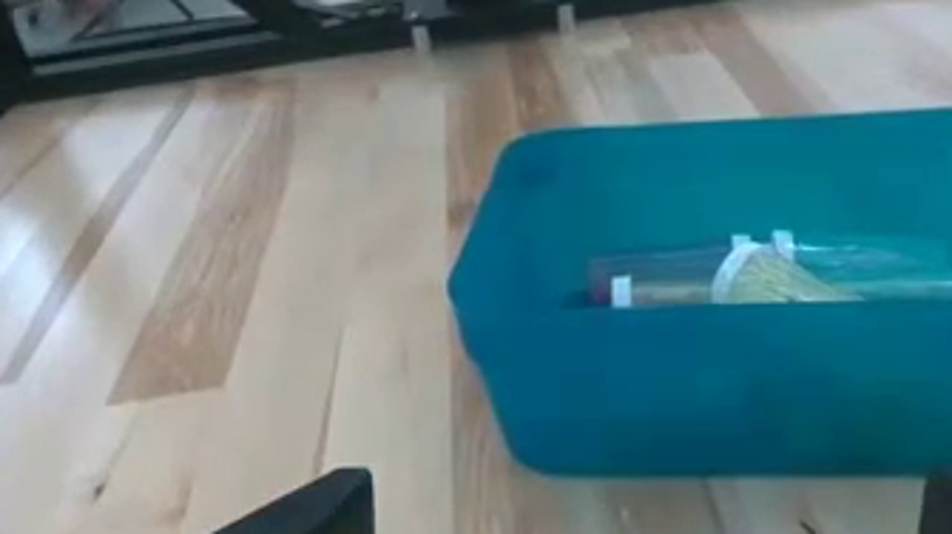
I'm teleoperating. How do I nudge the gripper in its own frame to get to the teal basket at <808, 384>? 57 millimeters right, 45 millimeters down, 139 millimeters forward
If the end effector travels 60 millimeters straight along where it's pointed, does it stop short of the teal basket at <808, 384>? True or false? true
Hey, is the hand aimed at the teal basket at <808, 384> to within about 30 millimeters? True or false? false
